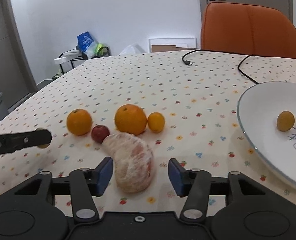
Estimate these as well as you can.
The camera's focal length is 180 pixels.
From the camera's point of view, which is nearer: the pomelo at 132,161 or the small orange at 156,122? pomelo
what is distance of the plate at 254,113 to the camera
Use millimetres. 208
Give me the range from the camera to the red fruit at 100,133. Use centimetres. 22.8
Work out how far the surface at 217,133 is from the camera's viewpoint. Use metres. 0.222
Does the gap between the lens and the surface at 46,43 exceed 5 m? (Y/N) N
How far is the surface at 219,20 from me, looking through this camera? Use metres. 0.518
